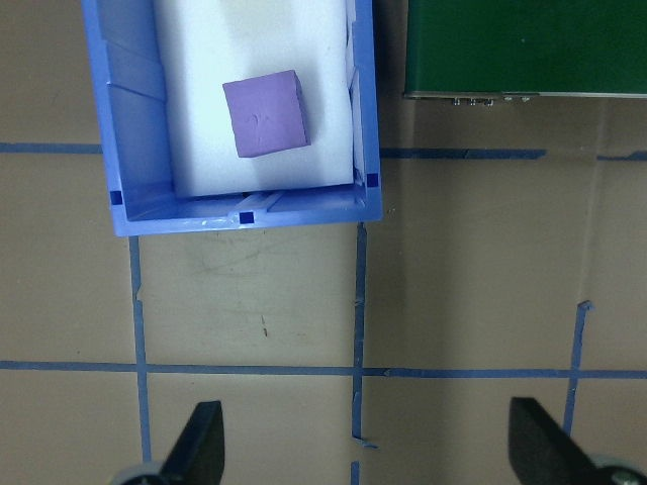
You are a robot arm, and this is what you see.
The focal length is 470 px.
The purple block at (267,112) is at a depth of 40.2 cm.
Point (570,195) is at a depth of 47.6 cm.
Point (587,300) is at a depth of 49.9 cm.
